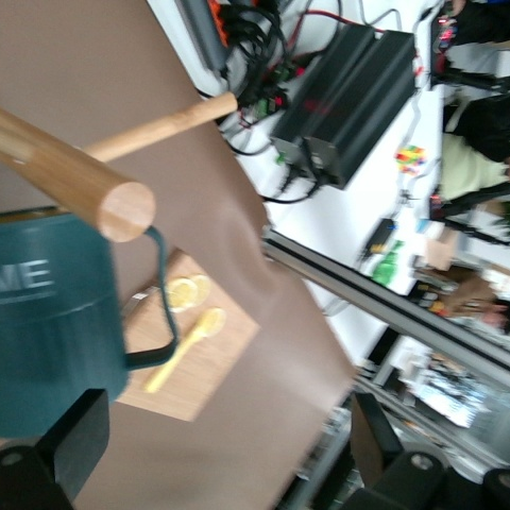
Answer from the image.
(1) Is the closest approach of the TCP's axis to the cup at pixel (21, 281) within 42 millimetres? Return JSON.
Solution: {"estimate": false}
